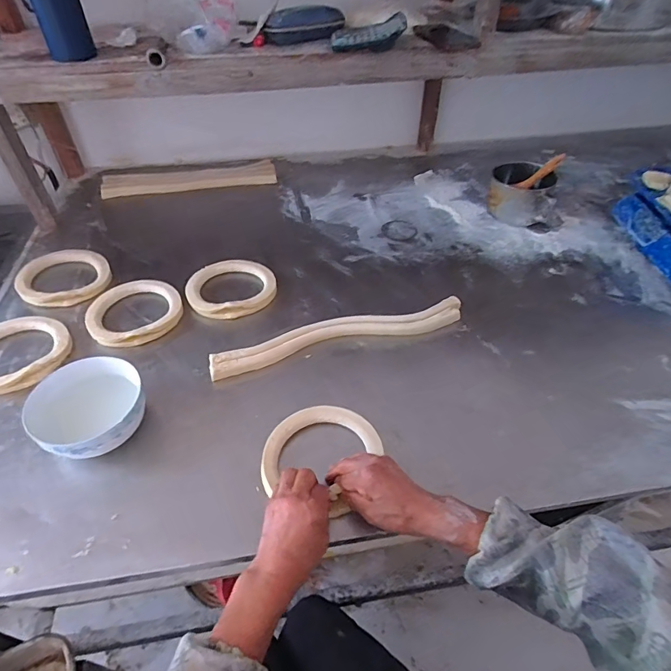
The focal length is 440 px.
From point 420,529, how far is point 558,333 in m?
0.474

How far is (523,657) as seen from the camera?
1.086 m

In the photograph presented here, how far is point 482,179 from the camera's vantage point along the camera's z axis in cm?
114.5

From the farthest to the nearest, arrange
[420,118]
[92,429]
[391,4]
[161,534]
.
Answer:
[420,118] → [391,4] → [92,429] → [161,534]

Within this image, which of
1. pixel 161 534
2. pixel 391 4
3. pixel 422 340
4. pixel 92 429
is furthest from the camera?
pixel 391 4

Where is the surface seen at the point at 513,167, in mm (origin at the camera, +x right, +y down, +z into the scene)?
(395, -372, 978)

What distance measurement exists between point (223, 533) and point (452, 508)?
0.289 metres

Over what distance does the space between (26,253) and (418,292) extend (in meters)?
0.882

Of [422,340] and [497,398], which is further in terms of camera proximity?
[422,340]

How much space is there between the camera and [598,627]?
41.4 centimetres

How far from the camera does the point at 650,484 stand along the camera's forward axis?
614mm

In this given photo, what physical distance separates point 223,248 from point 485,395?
62.7cm

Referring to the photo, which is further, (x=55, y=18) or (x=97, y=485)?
(x=55, y=18)

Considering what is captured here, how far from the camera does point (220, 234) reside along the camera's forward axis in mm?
1013

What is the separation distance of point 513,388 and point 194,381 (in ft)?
1.694

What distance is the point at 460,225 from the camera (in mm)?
1024

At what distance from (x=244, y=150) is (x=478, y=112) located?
71.2 centimetres

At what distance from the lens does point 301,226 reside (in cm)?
104.8

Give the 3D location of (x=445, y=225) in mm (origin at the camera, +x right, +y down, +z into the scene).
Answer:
(257, -257, 1028)

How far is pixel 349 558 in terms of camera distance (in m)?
1.140

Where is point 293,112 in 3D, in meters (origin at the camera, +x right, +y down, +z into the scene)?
(-0.125, -0.670, 1.325)

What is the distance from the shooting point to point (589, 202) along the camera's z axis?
3.319 ft
